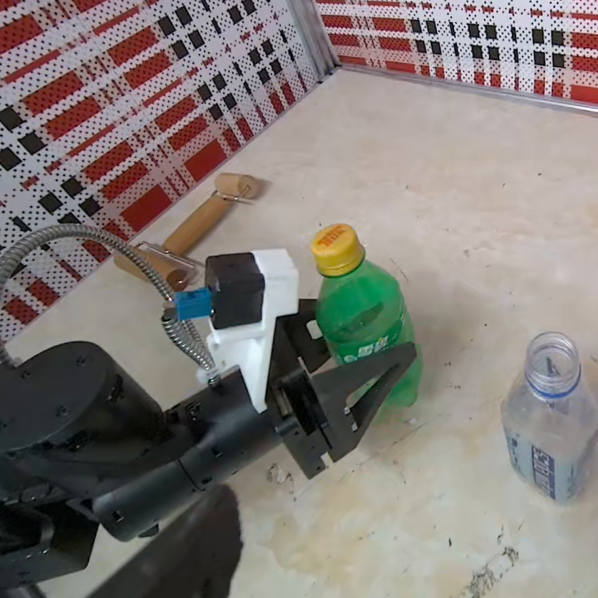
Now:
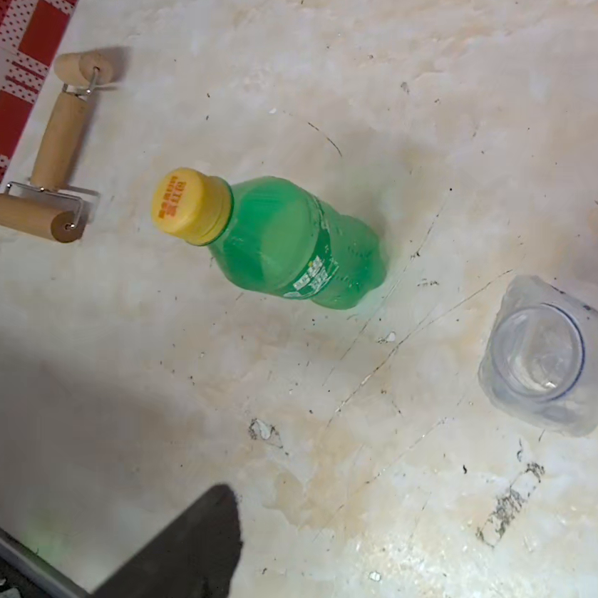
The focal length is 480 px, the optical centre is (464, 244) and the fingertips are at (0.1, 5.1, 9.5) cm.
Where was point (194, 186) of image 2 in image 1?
[349, 235]
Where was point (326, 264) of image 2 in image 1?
[389, 345]
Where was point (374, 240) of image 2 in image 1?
[419, 346]
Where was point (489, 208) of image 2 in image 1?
[511, 343]
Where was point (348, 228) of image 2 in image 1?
[410, 328]
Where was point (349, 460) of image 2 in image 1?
[349, 515]
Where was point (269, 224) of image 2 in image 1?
[369, 292]
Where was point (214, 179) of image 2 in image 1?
[358, 240]
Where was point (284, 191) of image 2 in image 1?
[384, 277]
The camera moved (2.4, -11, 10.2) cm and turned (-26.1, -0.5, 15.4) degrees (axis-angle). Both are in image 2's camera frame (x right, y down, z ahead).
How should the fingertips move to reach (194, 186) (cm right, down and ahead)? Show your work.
Match in image 1: (349, 235)
Lens distortion: small
Without the rotation = (349, 235) rotated by (26.1, 0.5, -15.4) degrees = (312, 37)
Disparity in y = 37 - 186 = -149 px
Pixels from centre = 37 - 244 = -207 px
Depth = (focal length × move down - pixels from centre × move ahead) / disparity = (480 × (-11) - (-207) × 10.2) / (-149) = (-5280 - (-2111.4)) / (-149) = -3168.6 / (-149) = 21.3 cm
Right of the camera ≈ -12.0 cm
Down from the camera ≈ -2.4 cm
From the fingertips = (right, down, depth) - fingertips = (-12.0, -2.4, 21.3) - (0.1, 5.1, 9.5) = (-12.1, -7.5, 11.8) cm
Between the fingers? no
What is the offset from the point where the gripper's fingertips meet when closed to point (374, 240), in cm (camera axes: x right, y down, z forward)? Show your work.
Match in image 1: (419, 346)
Lens distortion: small, but non-square pixels can throw off triangulation
Estimated depth ≈ 34.2 cm
Right of the camera = (x - centre x) × depth / focal length = (374 - 464) × 34.2 / 480 = -6.4 cm
Down from the camera = (y - centre y) × depth / focal length = (240 - 244) × 34.2 / 480 = -0.3 cm
From the fingertips = (right, down, depth) - fingertips = (-6.4, -0.3, 34.2) - (0.1, 5.1, 9.5) = (-6.5, -5.4, 24.7) cm
Between the fingers? no
